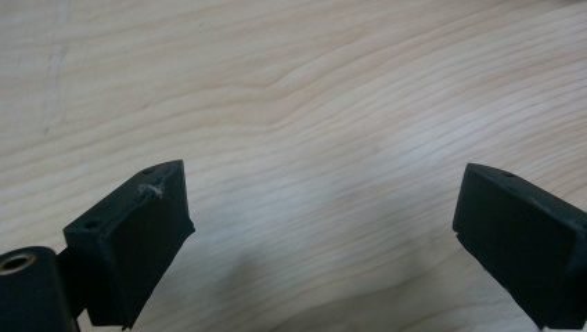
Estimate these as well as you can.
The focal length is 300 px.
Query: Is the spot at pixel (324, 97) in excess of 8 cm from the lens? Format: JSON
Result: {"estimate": true}
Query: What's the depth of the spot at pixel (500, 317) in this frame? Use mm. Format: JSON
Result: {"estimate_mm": 96}
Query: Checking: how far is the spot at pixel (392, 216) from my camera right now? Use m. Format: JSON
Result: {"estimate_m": 0.116}
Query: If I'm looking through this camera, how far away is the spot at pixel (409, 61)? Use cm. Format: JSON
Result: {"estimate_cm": 15.6}
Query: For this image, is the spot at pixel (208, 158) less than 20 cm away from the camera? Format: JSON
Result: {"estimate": true}
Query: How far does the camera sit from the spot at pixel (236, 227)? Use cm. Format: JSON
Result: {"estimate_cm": 12.1}
